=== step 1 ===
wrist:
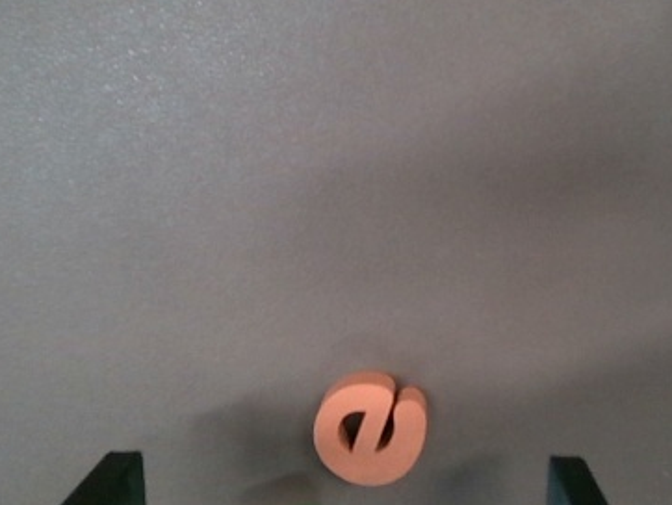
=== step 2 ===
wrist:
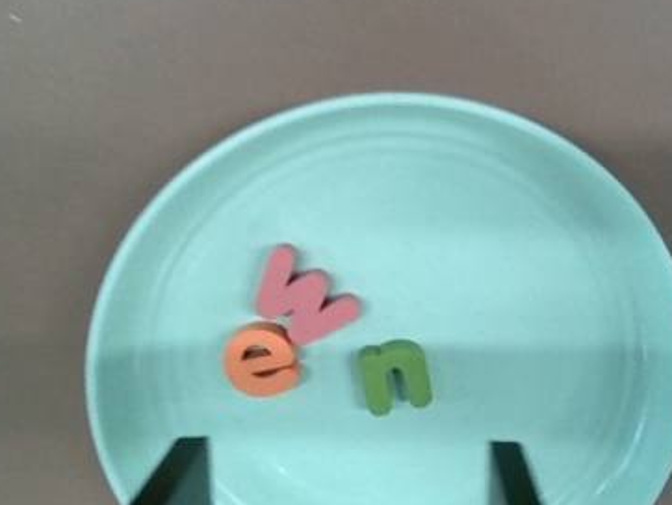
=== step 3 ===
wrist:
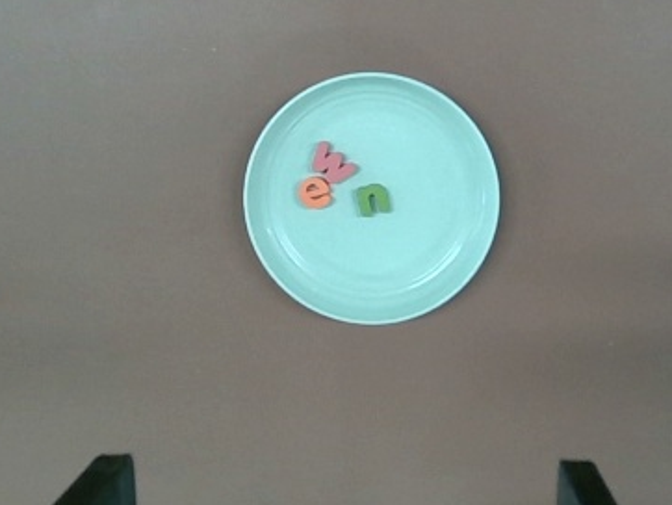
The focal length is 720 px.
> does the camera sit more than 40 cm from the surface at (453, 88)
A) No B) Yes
B
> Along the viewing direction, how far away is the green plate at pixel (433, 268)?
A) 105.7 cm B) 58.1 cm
B
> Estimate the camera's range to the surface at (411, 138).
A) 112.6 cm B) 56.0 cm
B
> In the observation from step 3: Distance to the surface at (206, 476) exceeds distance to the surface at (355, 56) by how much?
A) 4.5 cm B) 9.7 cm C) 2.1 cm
B
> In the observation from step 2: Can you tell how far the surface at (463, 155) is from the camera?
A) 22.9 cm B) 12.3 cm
A
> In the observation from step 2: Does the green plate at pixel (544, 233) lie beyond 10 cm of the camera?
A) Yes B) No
A
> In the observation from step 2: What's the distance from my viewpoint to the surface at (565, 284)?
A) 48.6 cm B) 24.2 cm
B
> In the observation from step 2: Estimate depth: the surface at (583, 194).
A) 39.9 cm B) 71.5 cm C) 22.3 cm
C
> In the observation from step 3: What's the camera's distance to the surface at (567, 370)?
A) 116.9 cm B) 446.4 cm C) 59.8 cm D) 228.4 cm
C
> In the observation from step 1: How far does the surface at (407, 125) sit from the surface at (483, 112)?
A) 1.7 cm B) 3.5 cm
A
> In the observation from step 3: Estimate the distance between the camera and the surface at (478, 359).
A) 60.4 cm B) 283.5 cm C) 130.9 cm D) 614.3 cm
A
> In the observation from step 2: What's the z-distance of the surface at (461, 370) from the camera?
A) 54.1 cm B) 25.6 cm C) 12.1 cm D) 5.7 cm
B
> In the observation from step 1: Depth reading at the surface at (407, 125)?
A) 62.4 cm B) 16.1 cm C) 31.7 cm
B
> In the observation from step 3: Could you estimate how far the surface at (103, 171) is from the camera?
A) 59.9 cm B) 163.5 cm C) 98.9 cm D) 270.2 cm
A
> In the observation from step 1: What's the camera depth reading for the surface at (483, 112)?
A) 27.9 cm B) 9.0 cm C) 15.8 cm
C
